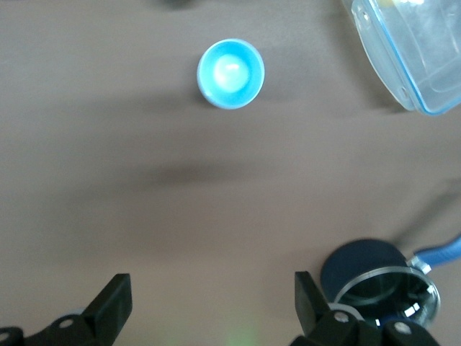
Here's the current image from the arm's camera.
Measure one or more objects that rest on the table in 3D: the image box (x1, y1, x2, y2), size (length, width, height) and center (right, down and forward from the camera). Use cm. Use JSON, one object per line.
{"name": "blue cup", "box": [197, 39, 264, 110], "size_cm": [8.3, 8.3, 4.7], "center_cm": [0.1, -13.3, 37.7]}

